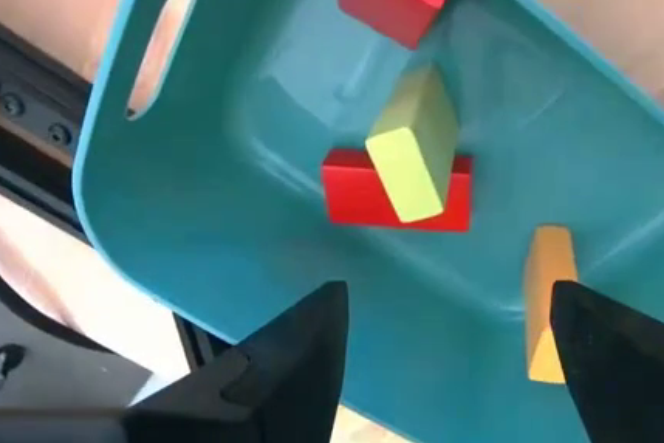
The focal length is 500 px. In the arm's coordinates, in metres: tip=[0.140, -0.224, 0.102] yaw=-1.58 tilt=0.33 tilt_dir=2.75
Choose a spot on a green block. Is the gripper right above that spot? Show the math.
Green block: at (409, 168)
Where the gripper would land: (459, 103)
Gap right in the picture ≈ -0.014 m
Gap up in the picture ≈ 0.003 m
Picture right, in the arm's axes = (cos(yaw), sin(yaw)) = (cos(-1.58), sin(-1.58)) = (-0.009, -1.000)
Picture up, in the arm's axes = (-sin(yaw), cos(yaw)) = (1.000, -0.009)
Move = gap right · picture right + gap up · picture up = -0.014 · (-0.009, -1.000) + 0.003 · (1.000, -0.009) = (0.003, 0.014) m
Goal = tip + move = (0.140, -0.224) + (0.003, 0.014) = (0.143, -0.210) m
Length of the move = √(0.003² + 0.014²) = 0.014 m
Lined up (within 0.02 m)? 0.014 < 0.02, so yes
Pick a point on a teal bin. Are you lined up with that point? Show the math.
Teal bin: at (211, 247)
Where the gripper would land: (459, 103)
Gap right in the picture ≈ -0.091 m
Gap up in the picture ≈ -0.043 m
Picture right, in the arm's axes = (cos(yaw), sin(yaw)) = (cos(-1.58), sin(-1.58)) = (-0.009, -1.000)
Picture up, in the arm's axes = (-sin(yaw), cos(yaw)) = (1.000, -0.009)
Move = gap right · picture right + gap up · picture up = -0.091 · (-0.009, -1.000) + (-0.043) · (1.000, -0.009) = (-0.042, 0.091) m
Goal = tip + move = (0.140, -0.224) + (-0.042, 0.091) = (0.098, -0.133) m
Length of the move = √((-0.042)² + 0.091²) = 0.100 m
Lined up (within 0.02 m)? 0.100 ≥ 0.02, so no
